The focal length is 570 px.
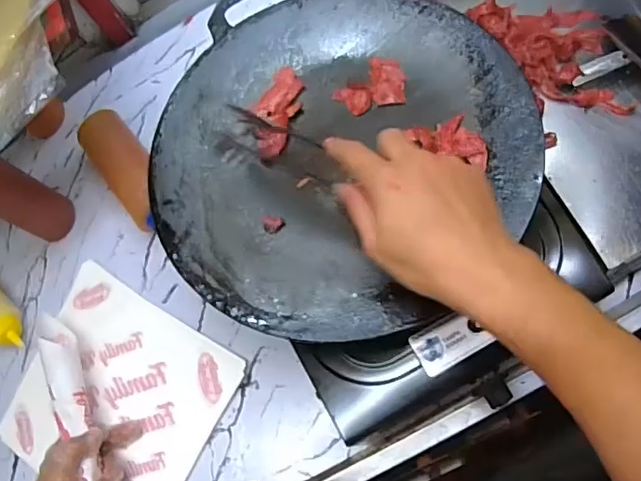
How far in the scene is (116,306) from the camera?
2.038 feet

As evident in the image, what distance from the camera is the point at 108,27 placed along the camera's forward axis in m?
0.72

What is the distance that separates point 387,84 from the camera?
49.9 cm

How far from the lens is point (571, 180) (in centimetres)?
52.3

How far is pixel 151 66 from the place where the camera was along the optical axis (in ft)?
2.43

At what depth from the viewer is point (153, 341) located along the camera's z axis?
600 millimetres

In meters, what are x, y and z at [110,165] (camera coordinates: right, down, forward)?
(-0.251, -0.099, 0.657)

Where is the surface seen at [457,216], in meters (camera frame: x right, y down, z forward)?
(0.082, -0.016, 0.340)

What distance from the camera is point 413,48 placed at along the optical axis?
1.653ft

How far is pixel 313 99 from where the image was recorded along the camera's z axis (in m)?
0.51

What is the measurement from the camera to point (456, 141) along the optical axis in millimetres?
458
